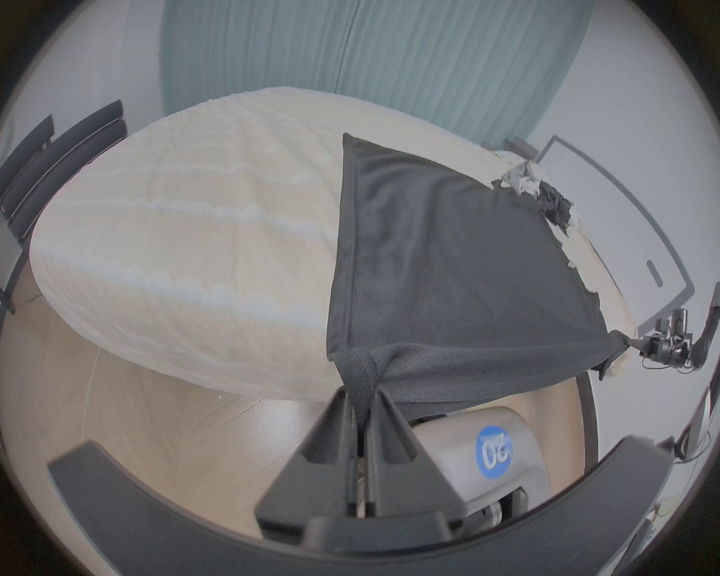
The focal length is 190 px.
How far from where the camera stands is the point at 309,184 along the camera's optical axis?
0.19 meters

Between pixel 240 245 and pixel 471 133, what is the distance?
6.814 ft

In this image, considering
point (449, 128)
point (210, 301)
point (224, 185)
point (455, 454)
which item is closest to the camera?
point (210, 301)

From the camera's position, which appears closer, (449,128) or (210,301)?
(210,301)

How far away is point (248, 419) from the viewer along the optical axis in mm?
379

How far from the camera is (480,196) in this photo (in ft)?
1.07

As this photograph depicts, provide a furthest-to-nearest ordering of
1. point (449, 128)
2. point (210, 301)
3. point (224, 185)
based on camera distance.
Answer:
point (449, 128) → point (224, 185) → point (210, 301)

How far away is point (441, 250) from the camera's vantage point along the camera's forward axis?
189 millimetres

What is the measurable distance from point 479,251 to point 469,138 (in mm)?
1919

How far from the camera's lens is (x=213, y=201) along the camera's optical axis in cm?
14.6

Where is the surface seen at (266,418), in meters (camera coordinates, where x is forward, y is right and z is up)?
(0.395, -0.226, -0.318)

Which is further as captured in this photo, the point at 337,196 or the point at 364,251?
the point at 337,196

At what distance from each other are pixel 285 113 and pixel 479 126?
1813 millimetres

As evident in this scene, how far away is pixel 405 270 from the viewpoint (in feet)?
0.52

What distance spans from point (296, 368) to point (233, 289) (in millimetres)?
79

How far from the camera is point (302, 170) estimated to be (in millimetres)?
207

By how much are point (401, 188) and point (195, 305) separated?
10.03 inches

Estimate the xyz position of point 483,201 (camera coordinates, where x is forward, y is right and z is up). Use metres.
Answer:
(0.317, 0.238, 0.167)

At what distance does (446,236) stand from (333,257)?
13.5cm

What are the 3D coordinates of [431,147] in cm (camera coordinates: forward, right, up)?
(47.8, 21.4, 41.7)

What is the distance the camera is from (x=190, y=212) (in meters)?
0.13

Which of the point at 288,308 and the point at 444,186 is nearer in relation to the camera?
the point at 288,308

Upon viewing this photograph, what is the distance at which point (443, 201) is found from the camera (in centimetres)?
25.5
